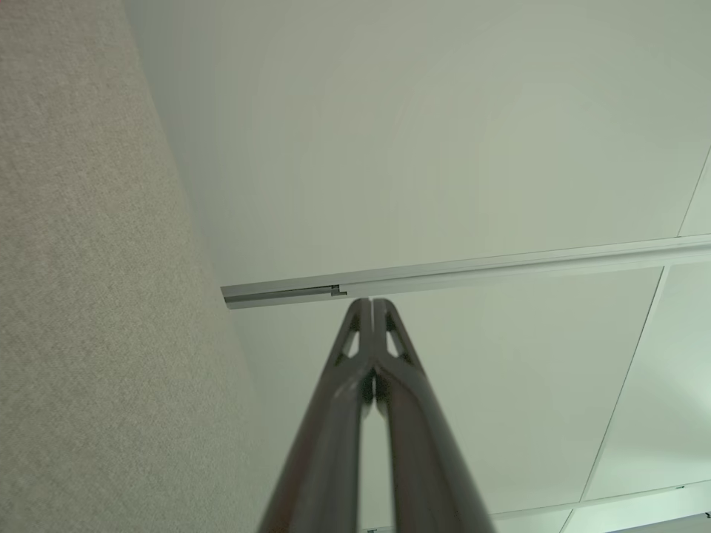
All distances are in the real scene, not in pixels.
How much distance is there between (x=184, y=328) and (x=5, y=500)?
175mm

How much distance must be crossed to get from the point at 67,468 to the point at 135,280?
0.392ft

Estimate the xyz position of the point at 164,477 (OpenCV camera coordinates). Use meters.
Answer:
(-0.137, 0.153, 0.270)

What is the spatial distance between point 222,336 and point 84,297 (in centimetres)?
21.1

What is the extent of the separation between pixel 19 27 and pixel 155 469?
0.276 meters

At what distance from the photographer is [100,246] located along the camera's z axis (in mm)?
229

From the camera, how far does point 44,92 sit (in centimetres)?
19.7

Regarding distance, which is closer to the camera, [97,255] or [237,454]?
[97,255]

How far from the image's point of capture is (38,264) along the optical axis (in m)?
0.184

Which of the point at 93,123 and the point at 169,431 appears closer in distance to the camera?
the point at 93,123

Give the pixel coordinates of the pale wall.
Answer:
(498, 134)

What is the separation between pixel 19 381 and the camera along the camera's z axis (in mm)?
169

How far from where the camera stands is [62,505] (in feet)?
0.604

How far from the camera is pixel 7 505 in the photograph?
0.516 feet

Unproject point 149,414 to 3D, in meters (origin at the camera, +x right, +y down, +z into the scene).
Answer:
(-0.142, 0.102, 0.259)

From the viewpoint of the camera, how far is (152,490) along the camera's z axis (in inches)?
10.00

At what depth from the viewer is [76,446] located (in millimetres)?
196
